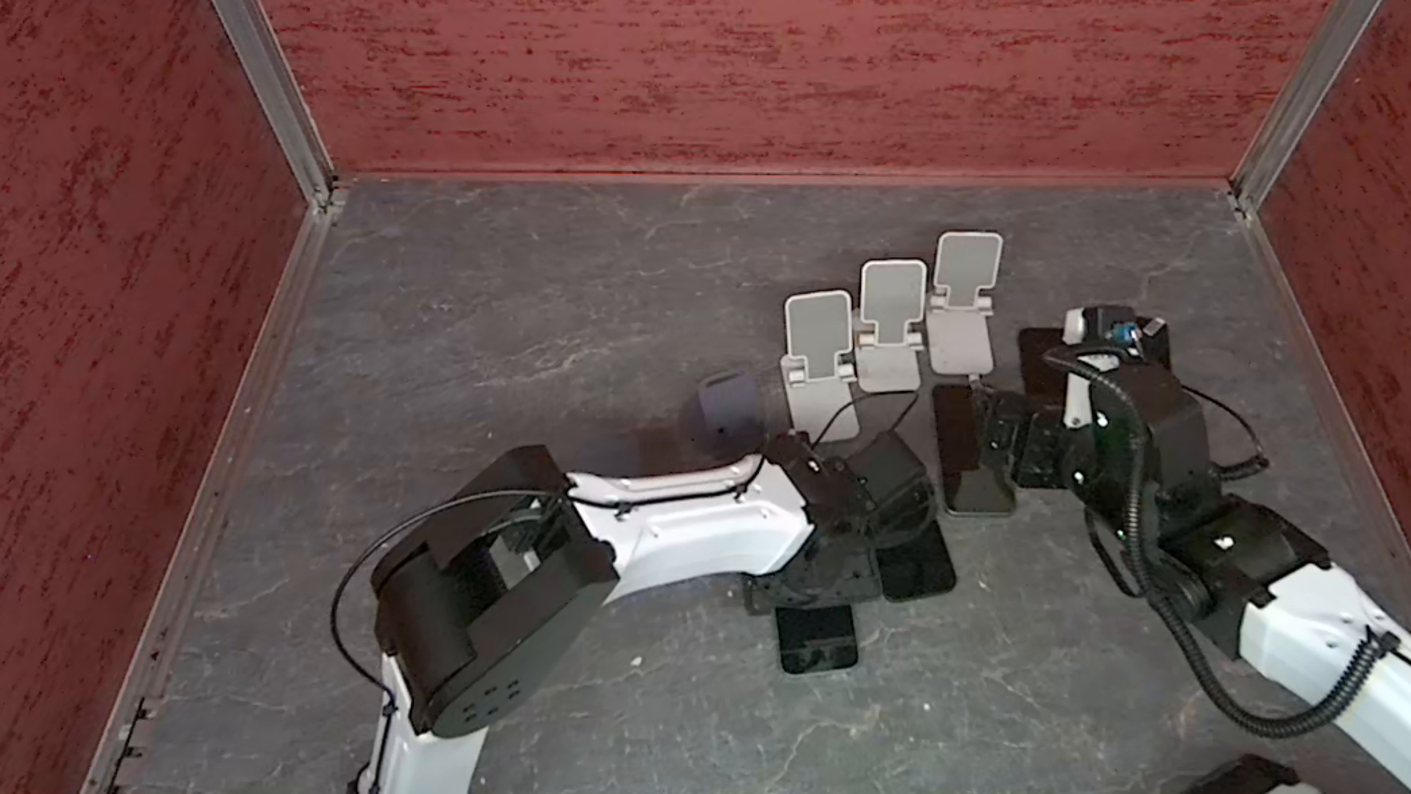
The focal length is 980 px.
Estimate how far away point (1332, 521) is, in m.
0.96
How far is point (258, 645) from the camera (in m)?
0.87
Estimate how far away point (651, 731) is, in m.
0.83
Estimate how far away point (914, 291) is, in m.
1.01
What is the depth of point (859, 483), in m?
0.72
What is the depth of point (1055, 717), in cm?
83.7
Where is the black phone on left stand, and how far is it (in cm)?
(952, 454), 98.0 cm
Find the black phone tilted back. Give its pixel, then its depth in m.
(935, 569), 0.904 m
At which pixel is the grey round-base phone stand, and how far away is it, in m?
(728, 405), 0.955 m
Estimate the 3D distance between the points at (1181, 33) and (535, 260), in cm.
78.1
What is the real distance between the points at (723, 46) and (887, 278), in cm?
32.8
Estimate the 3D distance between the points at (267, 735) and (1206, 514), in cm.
76.6
